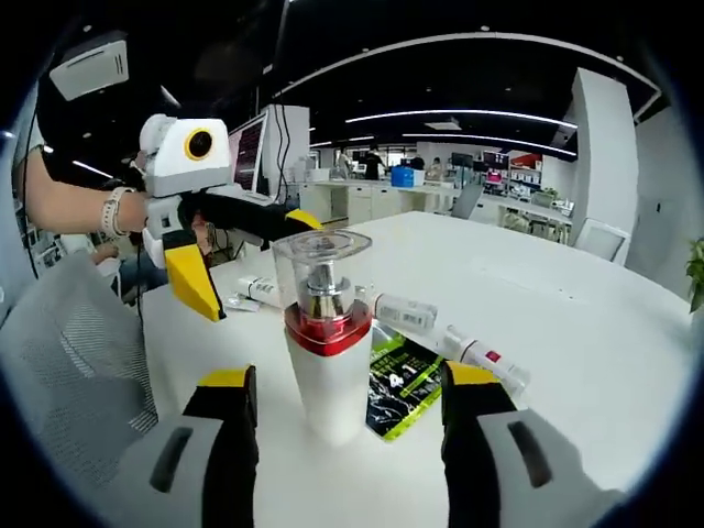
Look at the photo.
Q1. For this image, determine the depth of the surface at (349, 286).
A1. 0.099 m.

Q2. Work out how far the surface at (174, 355) is from the surface at (298, 202).
A2. 3.935 m.

Q3. Let me know the depth of the surface at (498, 110).
A3. 3.036 m.

Q4. Find the real distance, not the image one, between the surface at (292, 416) and the surface at (349, 286).
A4. 0.157 m.

Q5. Depth reading at the surface at (292, 416)?
A5. 0.172 m.

Q6. Find the distance between the surface at (498, 110) and the surface at (362, 328).
A6. 5.079 m.

